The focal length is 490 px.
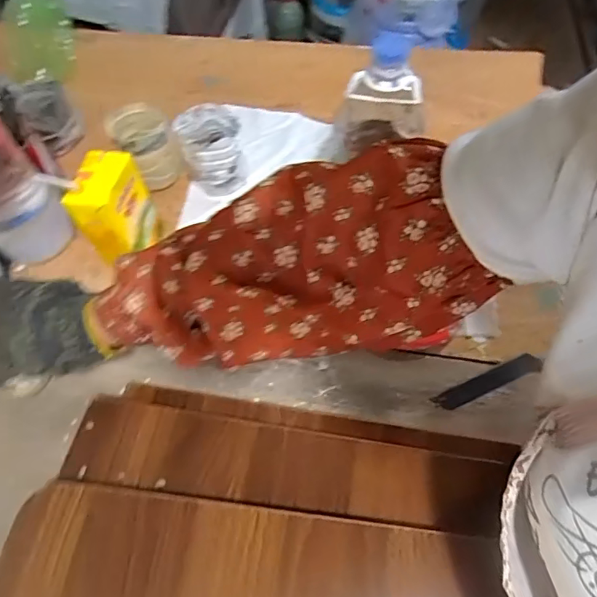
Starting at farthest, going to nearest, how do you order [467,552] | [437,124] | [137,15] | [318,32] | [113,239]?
[318,32] > [137,15] > [437,124] > [113,239] > [467,552]

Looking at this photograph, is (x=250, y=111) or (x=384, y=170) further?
(x=250, y=111)

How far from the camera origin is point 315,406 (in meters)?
0.41

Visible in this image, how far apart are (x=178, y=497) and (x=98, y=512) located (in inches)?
2.21

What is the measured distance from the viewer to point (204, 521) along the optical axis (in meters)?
0.33

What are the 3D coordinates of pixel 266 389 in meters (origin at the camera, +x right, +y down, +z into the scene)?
(-0.028, 0.080, 0.427)

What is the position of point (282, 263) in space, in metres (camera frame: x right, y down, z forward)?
(-0.010, -0.021, 0.298)

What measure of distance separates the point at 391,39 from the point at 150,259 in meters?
1.16

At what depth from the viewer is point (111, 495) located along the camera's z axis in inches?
13.51

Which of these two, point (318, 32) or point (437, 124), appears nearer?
point (437, 124)

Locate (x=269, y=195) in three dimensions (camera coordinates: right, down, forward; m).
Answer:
(-0.018, -0.064, 0.305)

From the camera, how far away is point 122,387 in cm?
43.7

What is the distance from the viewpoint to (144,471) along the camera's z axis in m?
0.36

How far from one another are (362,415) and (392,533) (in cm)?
10.5

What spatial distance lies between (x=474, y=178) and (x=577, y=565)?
0.598ft

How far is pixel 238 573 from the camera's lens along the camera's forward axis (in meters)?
0.31

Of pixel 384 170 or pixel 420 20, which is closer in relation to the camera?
pixel 384 170

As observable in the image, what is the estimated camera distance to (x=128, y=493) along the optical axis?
13.49 inches

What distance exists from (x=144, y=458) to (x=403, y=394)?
0.706 ft

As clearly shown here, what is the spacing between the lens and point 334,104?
675 millimetres

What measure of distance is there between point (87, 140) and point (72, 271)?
192 mm

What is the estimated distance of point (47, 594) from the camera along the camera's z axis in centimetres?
31.5

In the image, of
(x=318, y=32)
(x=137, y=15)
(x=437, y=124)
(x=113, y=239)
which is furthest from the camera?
(x=318, y=32)
